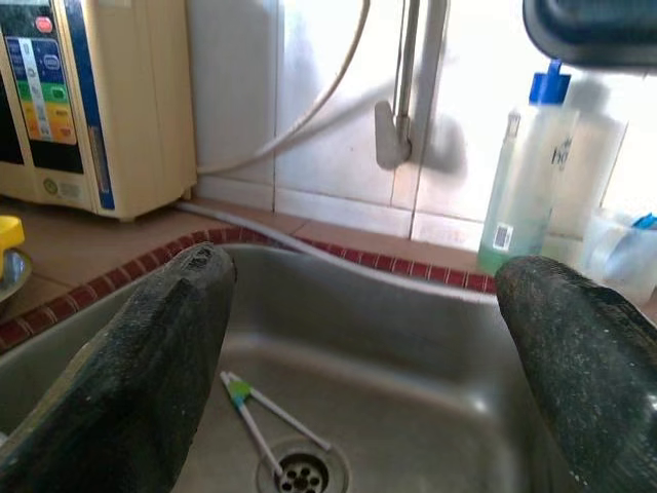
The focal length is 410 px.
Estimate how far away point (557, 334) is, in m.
0.076
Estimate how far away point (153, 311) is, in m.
0.067
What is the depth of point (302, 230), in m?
0.524
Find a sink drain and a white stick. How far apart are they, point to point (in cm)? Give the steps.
Sink drain: at (313, 469), depth ≈ 39.6 cm
White stick: at (259, 395), depth ≈ 46.5 cm
Gap across the image ≈ 7.9 cm
Depth gap = 46.5 − 39.6 = 6.9 cm
Straight-line distance = √(gap across the image² + depth gap²) = √(7.9² + 6.9²) = 10.5 cm
